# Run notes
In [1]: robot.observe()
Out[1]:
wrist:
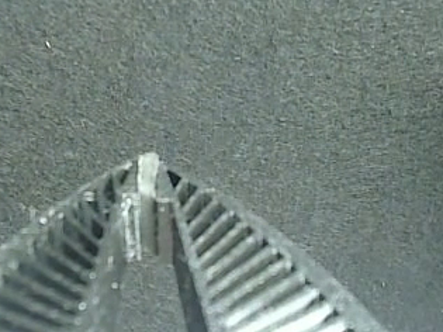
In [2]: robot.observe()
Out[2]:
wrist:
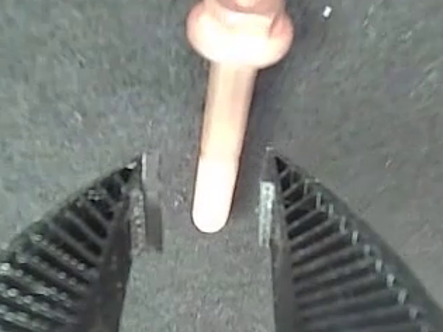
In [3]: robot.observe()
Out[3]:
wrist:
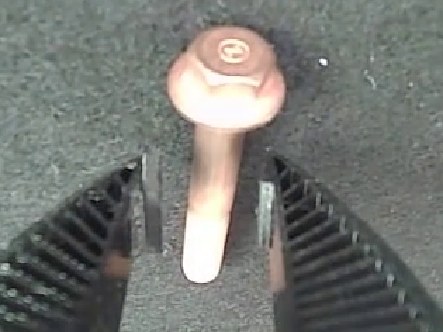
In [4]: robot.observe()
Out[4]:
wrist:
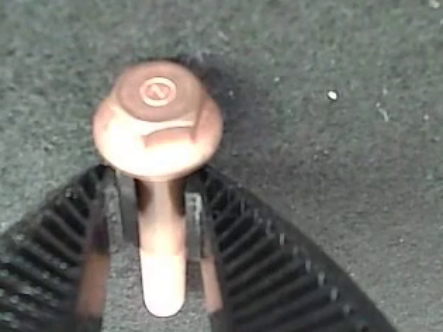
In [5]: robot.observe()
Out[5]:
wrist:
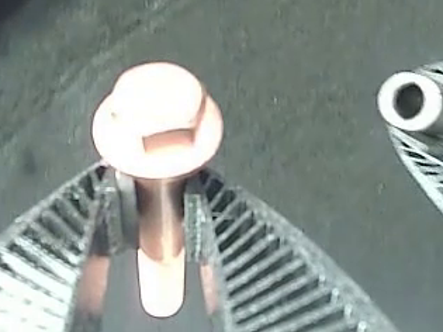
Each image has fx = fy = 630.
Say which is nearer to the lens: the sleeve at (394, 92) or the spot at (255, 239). The spot at (255, 239)
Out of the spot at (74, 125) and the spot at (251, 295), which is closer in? The spot at (251, 295)
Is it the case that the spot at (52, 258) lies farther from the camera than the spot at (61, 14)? No
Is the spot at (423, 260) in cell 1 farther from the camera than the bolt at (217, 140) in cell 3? Yes
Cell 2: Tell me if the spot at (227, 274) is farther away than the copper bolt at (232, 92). Yes
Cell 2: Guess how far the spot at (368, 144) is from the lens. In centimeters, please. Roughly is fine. 16 cm
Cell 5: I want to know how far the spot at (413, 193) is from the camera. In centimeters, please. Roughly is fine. 28 cm
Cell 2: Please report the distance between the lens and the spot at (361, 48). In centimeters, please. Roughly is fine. 14 cm
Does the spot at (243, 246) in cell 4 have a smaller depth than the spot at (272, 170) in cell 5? Yes
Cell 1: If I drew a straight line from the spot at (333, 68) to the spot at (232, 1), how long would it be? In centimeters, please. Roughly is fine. 4 cm
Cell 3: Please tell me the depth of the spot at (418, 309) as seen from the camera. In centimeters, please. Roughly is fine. 9 cm
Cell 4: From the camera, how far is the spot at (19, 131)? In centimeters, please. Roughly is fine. 13 cm
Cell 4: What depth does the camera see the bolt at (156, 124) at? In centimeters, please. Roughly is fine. 10 cm
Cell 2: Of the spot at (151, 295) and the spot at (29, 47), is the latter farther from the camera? No
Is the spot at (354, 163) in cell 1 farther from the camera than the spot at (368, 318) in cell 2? Yes
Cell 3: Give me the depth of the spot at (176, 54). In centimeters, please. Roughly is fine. 13 cm
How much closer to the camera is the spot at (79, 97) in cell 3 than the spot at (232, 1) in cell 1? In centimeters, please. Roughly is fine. 5 cm
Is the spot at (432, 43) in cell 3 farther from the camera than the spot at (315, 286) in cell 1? Yes
